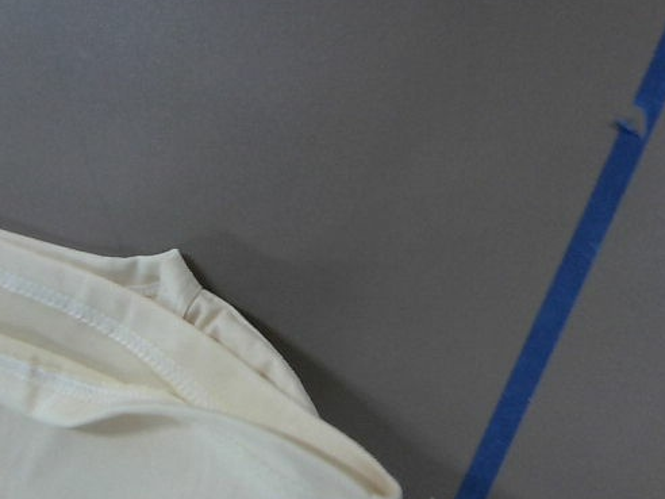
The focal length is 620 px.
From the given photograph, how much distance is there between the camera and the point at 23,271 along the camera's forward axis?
0.797 feet

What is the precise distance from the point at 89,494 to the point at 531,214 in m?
0.200

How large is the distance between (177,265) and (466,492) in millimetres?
139

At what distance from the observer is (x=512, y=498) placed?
9.36 inches

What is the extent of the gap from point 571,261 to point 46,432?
21.1 centimetres

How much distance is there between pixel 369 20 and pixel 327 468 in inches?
6.28

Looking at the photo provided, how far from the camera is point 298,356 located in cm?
24.5

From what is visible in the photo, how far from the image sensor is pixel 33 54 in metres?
0.249

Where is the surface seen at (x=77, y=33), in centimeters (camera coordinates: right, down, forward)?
(-10.3, -8.8, 24.6)

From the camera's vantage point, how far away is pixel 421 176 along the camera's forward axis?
23.6 centimetres

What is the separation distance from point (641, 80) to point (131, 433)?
0.227 meters

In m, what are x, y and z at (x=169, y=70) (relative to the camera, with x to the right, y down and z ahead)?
(-0.065, -0.071, 0.243)

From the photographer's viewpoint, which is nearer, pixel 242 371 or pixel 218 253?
pixel 242 371

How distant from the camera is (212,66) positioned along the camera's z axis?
24.1cm

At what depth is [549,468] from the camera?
0.236m

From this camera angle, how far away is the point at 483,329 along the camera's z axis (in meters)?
0.237

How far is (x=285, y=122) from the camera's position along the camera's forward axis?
0.786 ft

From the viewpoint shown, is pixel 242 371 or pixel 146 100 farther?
pixel 146 100

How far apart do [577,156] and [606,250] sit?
0.035m

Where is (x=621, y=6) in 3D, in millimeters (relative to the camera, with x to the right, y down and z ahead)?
(103, -87, 224)
